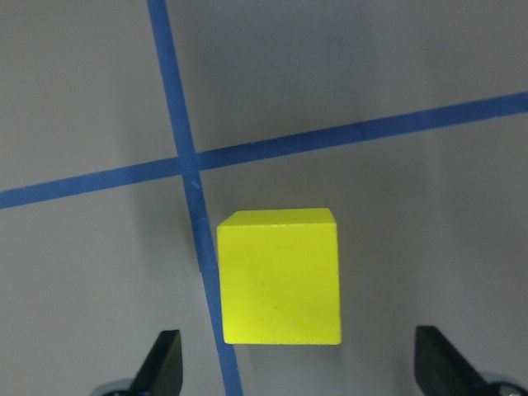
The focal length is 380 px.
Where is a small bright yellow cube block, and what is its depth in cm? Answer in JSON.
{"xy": [277, 255], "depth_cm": 15.7}
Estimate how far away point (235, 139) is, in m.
0.202
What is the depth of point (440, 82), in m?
0.190
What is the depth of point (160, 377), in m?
0.117
